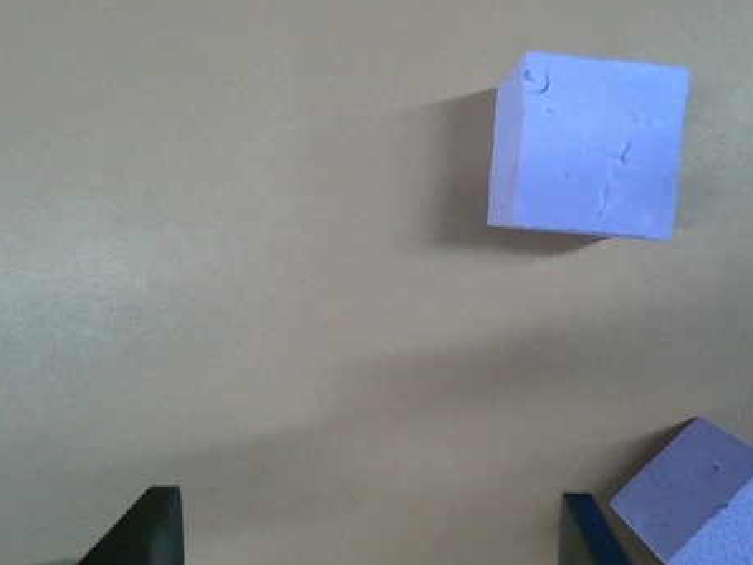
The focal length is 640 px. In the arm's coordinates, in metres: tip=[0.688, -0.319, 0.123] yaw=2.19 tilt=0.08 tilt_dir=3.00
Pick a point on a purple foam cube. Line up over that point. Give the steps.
Purple foam cube: pixel (589, 130)
Spot straight below the gripper: (375, 410)
Gap right in the picture ≈ 0.078 m
Gap up in the picture ≈ 0.114 m
Picture right, in the arm's axes = (cos(yaw), sin(yaw)) = (cos(2.19), sin(2.19)) = (-0.580, 0.814)
Picture up, in the arm's axes = (-sin(yaw), cos(yaw)) = (-0.814, -0.580)
Move = gap right × picture right + gap up × picture up = 0.078 × (-0.580, 0.814) + 0.114 × (-0.814, -0.580) = (-0.138, -0.003) m
New position = tip + move = (0.688, -0.319) + (-0.138, -0.003) = (0.550, -0.322) m
Distance to move = √((-0.138)² + (-0.003)²) = 0.138 m
Lined up before moving (within 0.02 m)? 0.138 ≥ 0.02, so no
